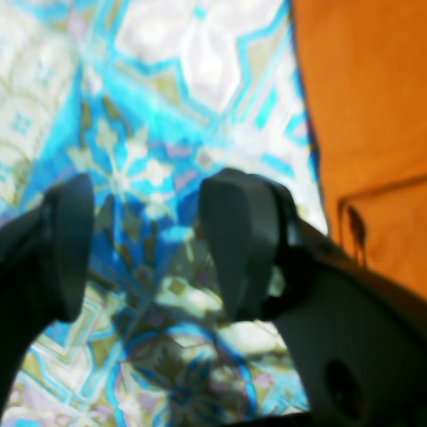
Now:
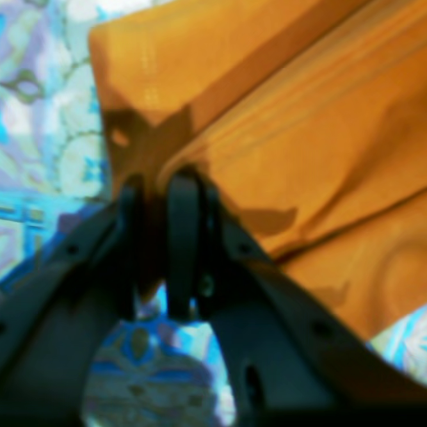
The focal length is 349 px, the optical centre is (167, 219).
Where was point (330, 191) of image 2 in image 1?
out of view
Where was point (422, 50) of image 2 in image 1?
out of view
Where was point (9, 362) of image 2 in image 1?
on the gripper
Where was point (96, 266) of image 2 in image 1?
on the gripper
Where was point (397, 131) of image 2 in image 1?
out of view
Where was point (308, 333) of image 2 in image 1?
on the gripper
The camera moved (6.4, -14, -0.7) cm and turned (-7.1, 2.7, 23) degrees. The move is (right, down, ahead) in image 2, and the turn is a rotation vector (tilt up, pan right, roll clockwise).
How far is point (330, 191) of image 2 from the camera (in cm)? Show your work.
Same point in image 1: out of view, so can't triangulate
Estimated depth ≈ 13.7 cm
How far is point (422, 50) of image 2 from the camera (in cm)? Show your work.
Same point in image 1: out of view, so can't triangulate
Estimated depth ≈ 12.4 cm
